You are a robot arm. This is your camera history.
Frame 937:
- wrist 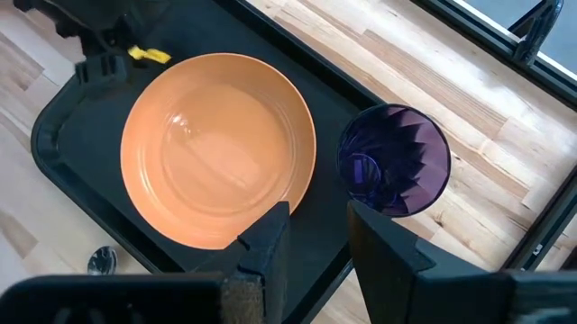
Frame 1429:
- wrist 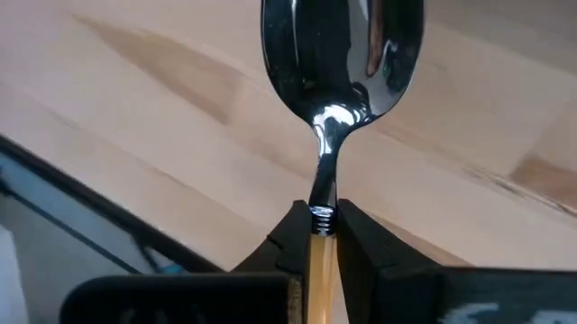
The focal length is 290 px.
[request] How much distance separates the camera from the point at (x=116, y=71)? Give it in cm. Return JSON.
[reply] {"answer_cm": 17}
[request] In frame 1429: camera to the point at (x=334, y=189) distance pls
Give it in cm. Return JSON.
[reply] {"answer_cm": 10}
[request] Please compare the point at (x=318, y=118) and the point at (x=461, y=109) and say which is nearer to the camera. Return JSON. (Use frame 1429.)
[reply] {"answer": "point at (x=318, y=118)"}
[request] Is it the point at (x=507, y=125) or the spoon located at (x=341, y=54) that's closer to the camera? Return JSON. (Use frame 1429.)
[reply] {"answer": "spoon located at (x=341, y=54)"}
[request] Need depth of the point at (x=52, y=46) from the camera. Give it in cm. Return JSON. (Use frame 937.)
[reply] {"answer_cm": 43}
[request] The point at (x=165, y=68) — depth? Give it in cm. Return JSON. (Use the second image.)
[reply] {"answer_cm": 16}
